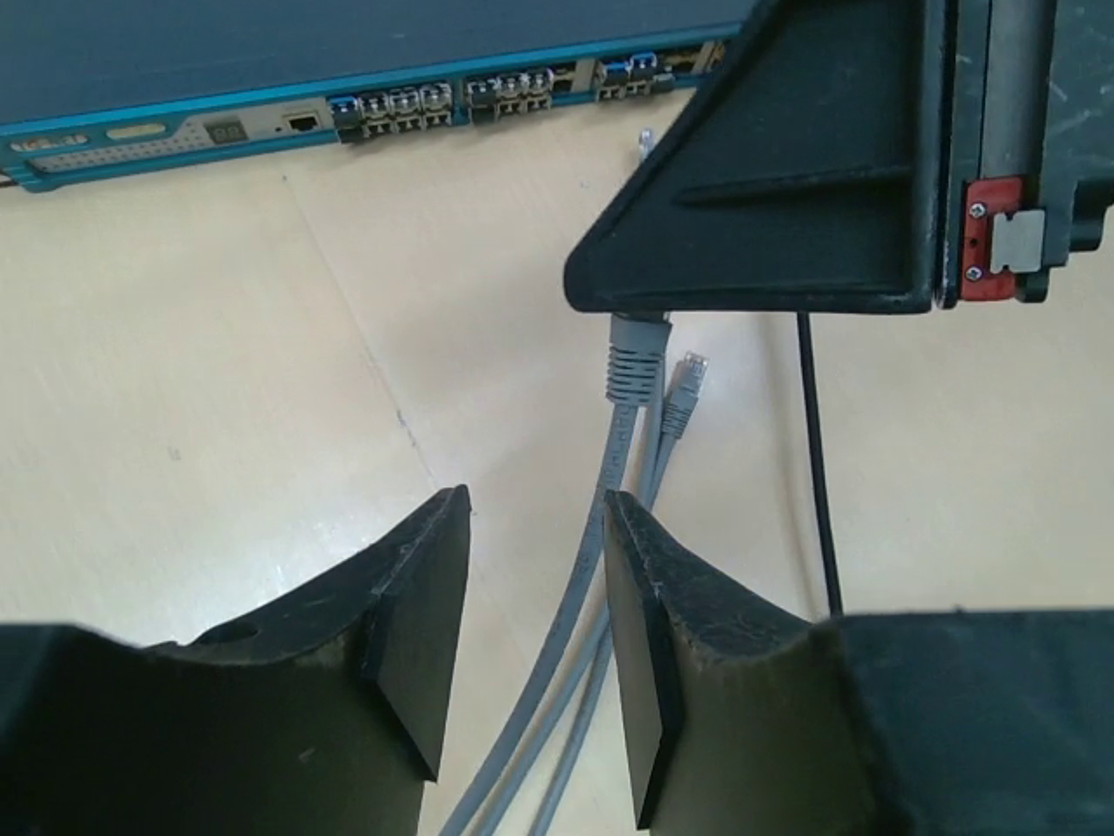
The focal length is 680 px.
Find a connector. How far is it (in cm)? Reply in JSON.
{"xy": [686, 384], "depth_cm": 33.5}
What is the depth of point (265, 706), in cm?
5.0
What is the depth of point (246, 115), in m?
0.312
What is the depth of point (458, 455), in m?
0.324
